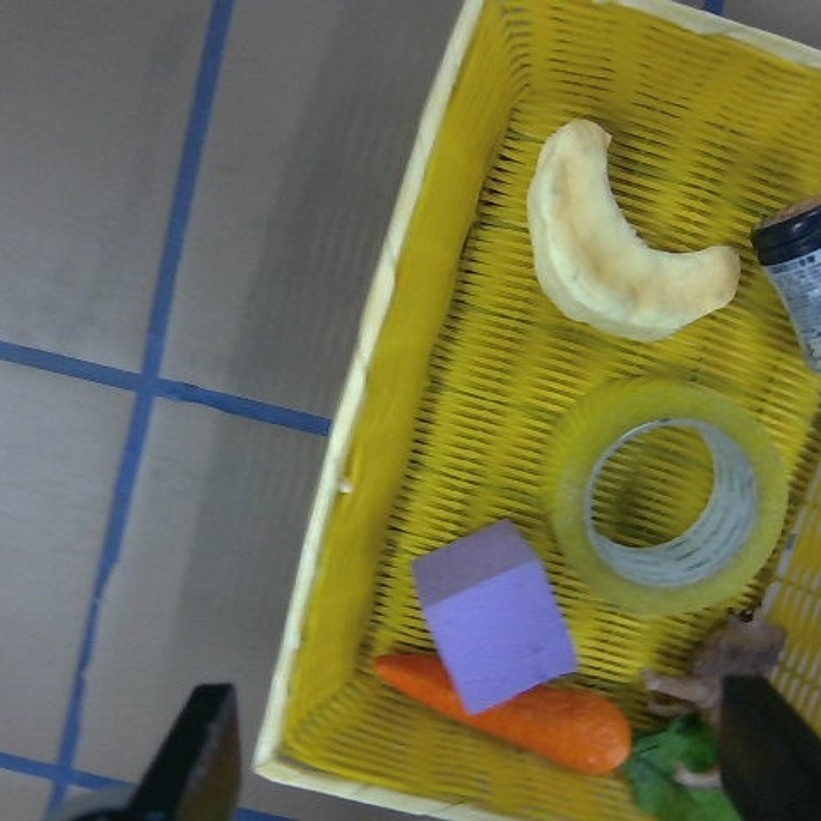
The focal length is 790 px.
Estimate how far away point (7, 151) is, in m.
0.400
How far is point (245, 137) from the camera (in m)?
0.399
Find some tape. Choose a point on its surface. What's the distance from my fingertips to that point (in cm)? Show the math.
Where the fingertips would meet: at (474, 699), depth ≈ 16.0 cm
Tape: at (698, 568), depth ≈ 38.7 cm
Ahead = object depth - fingertip depth = 38.7 - 16.0 = 22.7 cm
Right of the fingertips ≈ 12.6 cm
Down from the fingertips ≈ 1.8 cm
Total distance = √(ahead² + right² + down²) = √(22.7² + 12.6² + 1.8²) = 26.0 cm
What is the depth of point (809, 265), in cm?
36.1
